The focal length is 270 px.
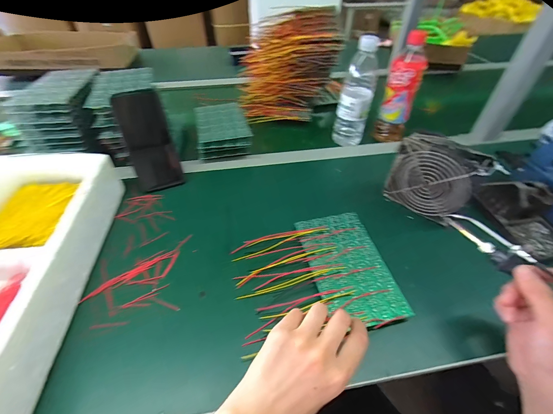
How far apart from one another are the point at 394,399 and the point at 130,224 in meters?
0.965

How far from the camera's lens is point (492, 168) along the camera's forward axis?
0.377 meters

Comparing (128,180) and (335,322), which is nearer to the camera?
(335,322)

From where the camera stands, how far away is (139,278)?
37.4cm

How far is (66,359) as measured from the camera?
11.86 inches

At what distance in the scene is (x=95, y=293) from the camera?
357 millimetres

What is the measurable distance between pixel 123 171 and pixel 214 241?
0.698ft

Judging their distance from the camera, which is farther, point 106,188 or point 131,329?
point 106,188

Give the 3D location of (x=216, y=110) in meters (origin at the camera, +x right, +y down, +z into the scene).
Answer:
(-0.139, -0.221, 0.616)

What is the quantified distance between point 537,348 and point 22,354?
498 mm

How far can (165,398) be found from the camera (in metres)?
0.317

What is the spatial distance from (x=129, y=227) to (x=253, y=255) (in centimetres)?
21.2

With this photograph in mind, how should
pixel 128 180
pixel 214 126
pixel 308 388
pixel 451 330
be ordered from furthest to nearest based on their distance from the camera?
1. pixel 214 126
2. pixel 128 180
3. pixel 451 330
4. pixel 308 388

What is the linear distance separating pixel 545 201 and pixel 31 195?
77.9cm

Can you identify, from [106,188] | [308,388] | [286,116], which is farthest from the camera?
[286,116]

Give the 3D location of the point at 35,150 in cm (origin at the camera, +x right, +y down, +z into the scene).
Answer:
(-46.0, -10.7, 51.3)

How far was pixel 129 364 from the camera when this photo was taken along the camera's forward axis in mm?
321

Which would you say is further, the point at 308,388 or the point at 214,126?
the point at 214,126

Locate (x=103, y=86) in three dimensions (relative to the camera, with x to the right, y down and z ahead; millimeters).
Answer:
(-331, -230, 514)

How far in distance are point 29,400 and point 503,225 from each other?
0.645 meters

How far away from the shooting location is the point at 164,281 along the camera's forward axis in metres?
0.372

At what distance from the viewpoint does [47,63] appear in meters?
0.833

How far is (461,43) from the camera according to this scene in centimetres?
86.7
